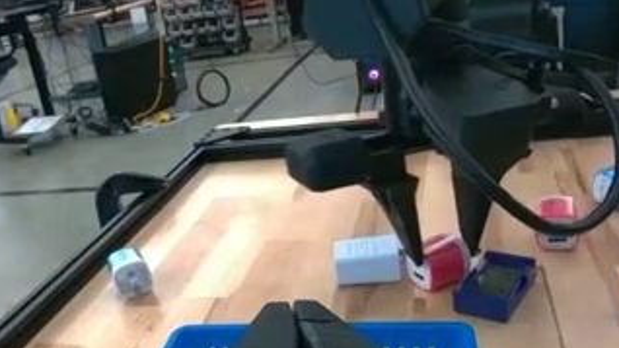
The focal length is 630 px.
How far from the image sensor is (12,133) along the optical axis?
4066 mm

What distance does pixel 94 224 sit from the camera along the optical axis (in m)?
2.812

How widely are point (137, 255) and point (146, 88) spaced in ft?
12.668

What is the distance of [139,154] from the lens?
367.2 cm

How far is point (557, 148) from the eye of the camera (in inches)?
26.72

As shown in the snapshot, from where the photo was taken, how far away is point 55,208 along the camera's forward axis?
10.051ft

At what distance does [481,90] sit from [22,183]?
11.774 ft

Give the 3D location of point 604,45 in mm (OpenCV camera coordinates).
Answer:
(432, -188, 1003)

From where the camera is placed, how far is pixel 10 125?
4126 mm

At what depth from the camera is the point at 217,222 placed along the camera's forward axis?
618mm

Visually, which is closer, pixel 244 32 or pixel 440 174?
pixel 440 174

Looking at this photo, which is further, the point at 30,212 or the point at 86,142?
the point at 86,142

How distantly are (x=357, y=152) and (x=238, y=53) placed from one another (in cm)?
479.8

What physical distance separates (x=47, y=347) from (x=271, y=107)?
129.33 inches

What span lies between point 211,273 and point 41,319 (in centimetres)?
14.0

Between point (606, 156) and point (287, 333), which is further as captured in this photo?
point (606, 156)

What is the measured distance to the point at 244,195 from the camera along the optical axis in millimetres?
678

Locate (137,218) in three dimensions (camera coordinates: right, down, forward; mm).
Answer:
(-176, 45, 624)

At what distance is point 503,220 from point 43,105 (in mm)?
4271

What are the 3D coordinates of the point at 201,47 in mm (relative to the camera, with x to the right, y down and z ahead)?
(-856, -983, 4932)

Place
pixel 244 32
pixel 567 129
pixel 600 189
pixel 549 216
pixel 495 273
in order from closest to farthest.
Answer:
pixel 495 273, pixel 549 216, pixel 600 189, pixel 567 129, pixel 244 32

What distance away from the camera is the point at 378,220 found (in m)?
0.572

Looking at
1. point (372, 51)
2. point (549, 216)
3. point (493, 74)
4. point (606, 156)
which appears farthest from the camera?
point (606, 156)
